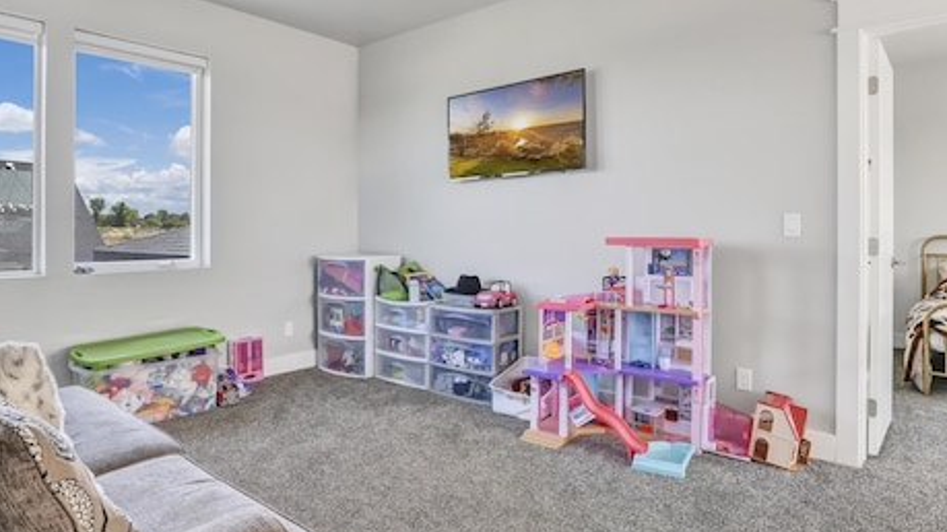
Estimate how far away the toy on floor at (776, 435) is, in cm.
266.6
